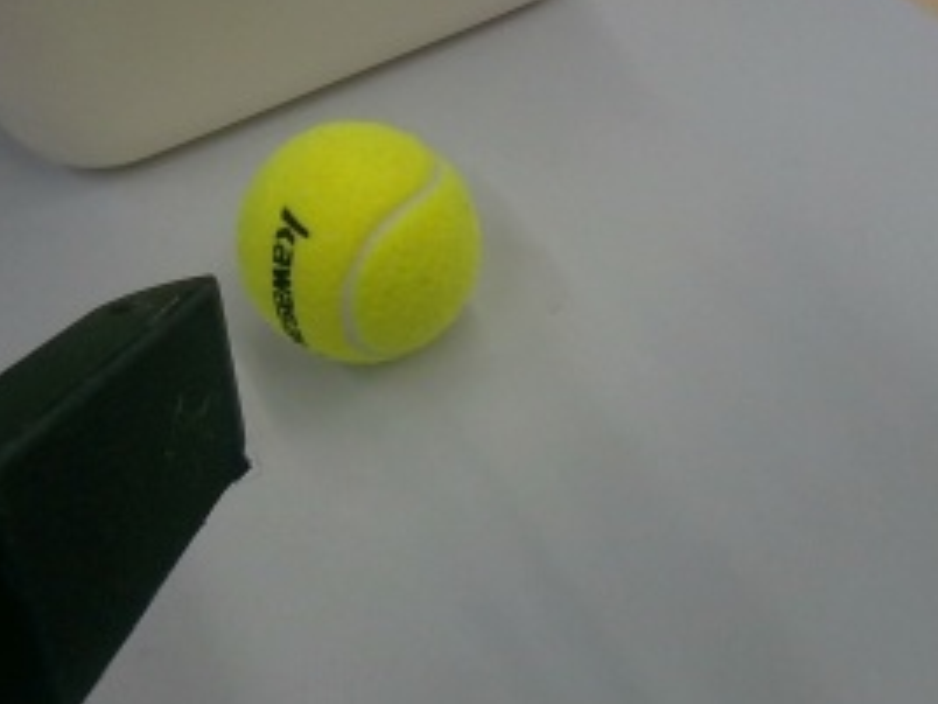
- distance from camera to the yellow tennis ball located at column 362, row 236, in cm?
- 18.8 centimeters
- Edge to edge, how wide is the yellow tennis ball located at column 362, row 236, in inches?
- 2.4 inches
